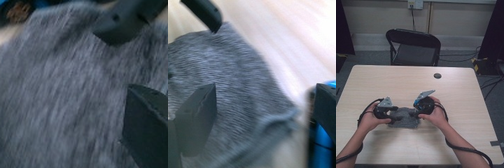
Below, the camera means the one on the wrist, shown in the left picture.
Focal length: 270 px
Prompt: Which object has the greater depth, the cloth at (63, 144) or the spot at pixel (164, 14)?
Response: The spot at pixel (164, 14)

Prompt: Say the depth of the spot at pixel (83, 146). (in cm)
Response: 12.2 cm

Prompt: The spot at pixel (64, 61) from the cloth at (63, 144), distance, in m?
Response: 0.061 m

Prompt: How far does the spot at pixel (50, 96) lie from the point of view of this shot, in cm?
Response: 15.0 cm

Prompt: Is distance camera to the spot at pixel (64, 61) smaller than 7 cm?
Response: No

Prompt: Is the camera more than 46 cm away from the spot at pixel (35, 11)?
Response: No

